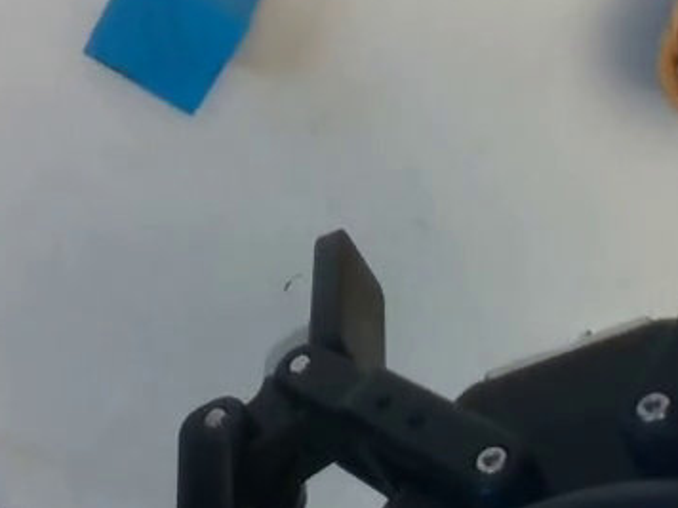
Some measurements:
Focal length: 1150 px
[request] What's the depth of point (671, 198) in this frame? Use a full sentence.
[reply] The range from the camera to point (671, 198) is 54.1 cm.
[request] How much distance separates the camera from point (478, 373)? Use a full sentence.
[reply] The depth of point (478, 373) is 61.6 cm.
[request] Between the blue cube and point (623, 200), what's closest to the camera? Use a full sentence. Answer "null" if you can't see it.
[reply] The nearer to the camera, of the blue cube and point (623, 200), is the blue cube.
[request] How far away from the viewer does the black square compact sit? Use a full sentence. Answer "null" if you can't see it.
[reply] null
